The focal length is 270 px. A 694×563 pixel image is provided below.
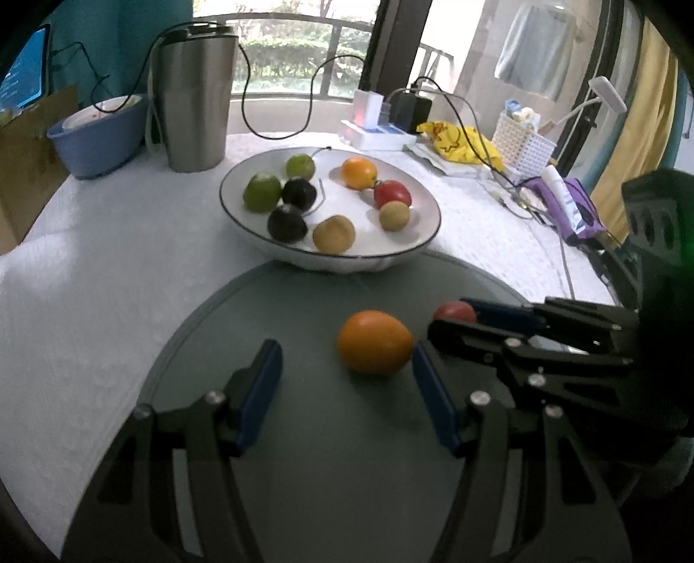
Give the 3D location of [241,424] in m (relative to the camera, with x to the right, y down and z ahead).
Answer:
(-0.031, 0.044, 0.067)

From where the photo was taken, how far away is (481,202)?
31.5 centimetres

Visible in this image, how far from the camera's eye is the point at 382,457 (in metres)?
0.105

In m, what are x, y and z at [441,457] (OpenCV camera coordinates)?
(0.050, 0.092, 0.107)

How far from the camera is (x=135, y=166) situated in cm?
23.3

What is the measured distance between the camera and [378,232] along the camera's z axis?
20.9 cm

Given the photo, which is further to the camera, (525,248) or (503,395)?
(525,248)

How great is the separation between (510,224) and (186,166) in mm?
397

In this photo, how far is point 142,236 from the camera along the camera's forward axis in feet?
0.544

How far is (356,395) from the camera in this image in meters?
0.126

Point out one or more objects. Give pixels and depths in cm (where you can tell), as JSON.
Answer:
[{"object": "blue tub", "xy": [94, 137]}, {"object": "white basket", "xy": [519, 143], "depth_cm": 35.4}, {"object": "white bowl", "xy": [329, 256], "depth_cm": 14.2}, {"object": "tomato", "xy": [456, 310], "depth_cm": 13.9}, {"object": "steel tumbler", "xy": [194, 95], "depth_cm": 17.8}]

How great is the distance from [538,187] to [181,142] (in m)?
0.513

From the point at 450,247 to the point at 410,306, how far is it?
9.1 centimetres

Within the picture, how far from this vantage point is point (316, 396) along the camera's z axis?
121 mm

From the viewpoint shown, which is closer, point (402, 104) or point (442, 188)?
point (442, 188)

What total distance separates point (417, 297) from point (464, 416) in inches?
4.51

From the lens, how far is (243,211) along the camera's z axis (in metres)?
0.184

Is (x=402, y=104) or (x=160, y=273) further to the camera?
(x=402, y=104)
